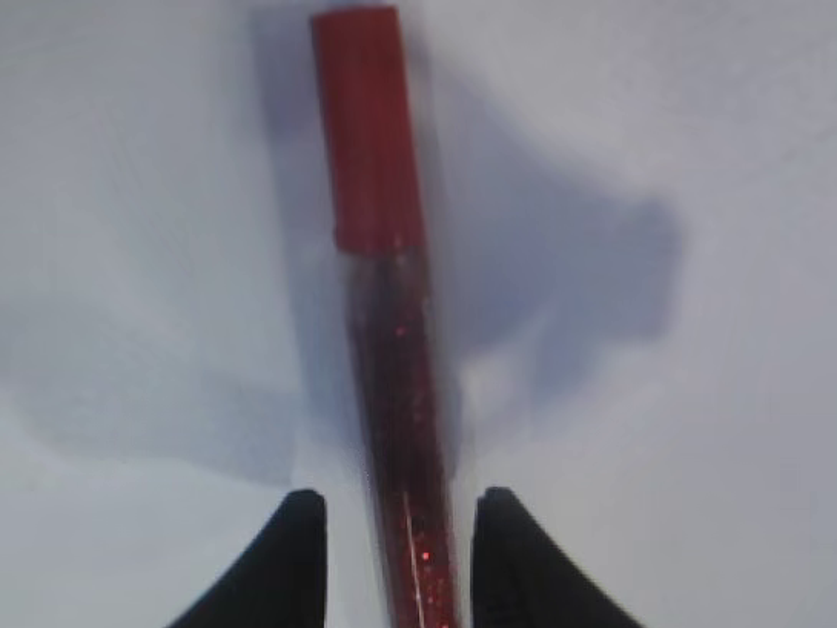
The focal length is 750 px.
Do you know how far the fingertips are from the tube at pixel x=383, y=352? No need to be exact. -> 0.03 meters
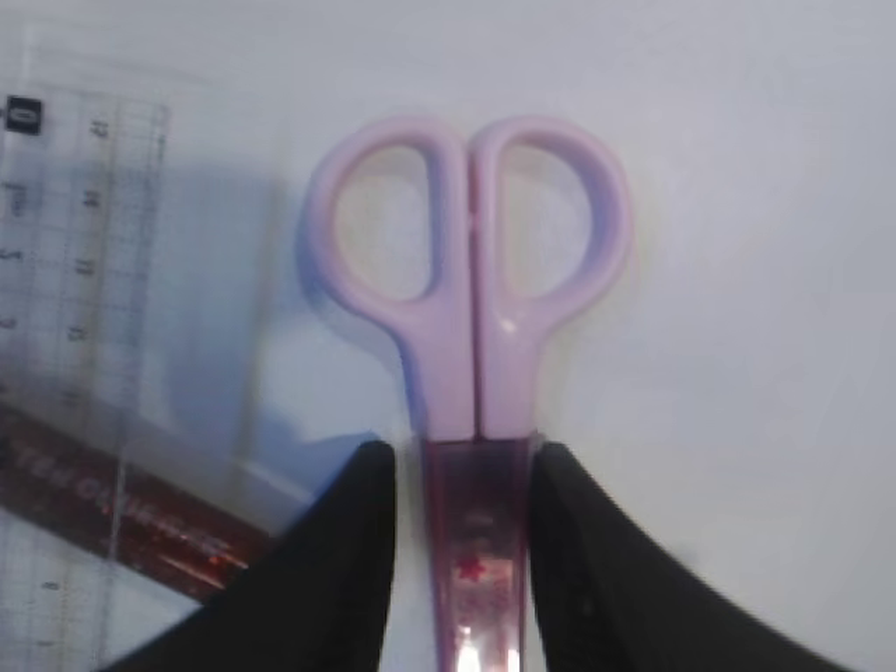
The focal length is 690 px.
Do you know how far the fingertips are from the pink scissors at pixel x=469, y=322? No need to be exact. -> 0.04 meters
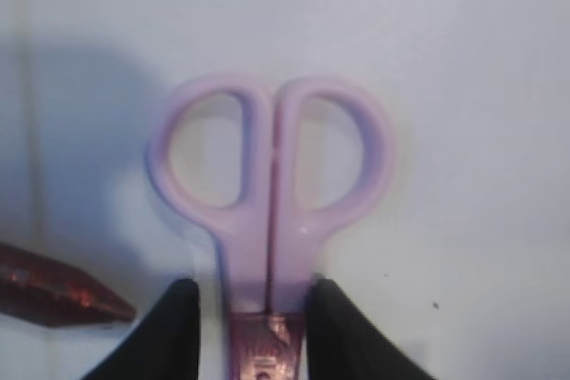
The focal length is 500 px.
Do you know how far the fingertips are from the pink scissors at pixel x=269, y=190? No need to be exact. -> 0.04 meters
